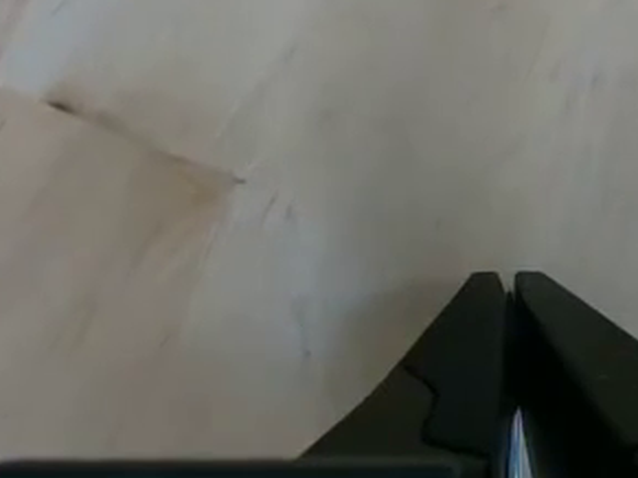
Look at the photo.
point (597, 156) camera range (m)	0.11
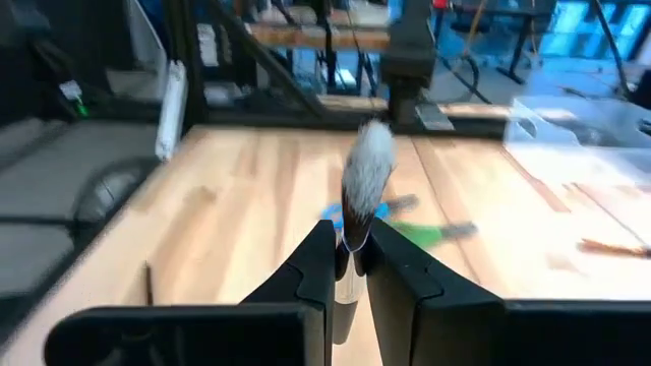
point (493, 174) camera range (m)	0.48
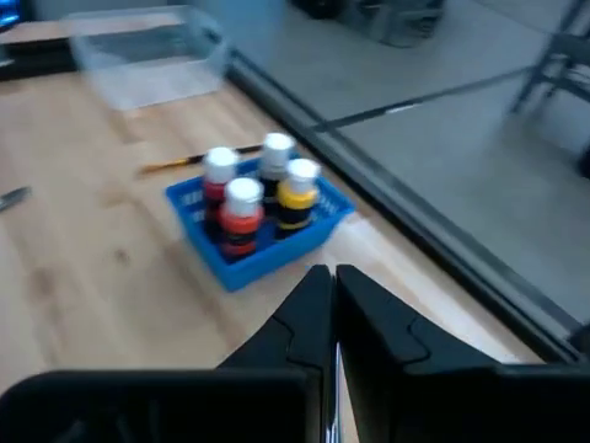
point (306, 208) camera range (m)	0.38
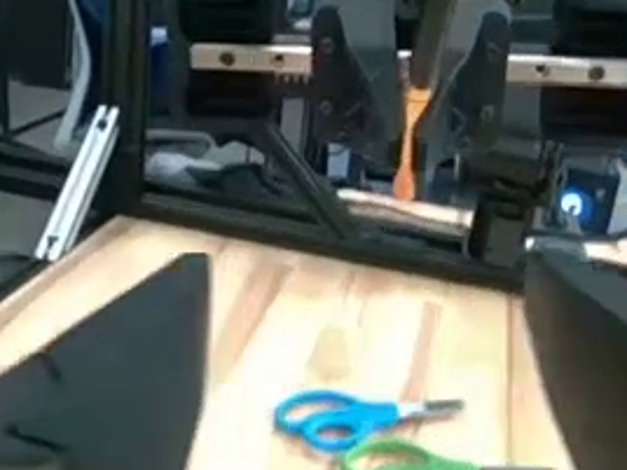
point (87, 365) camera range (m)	0.07
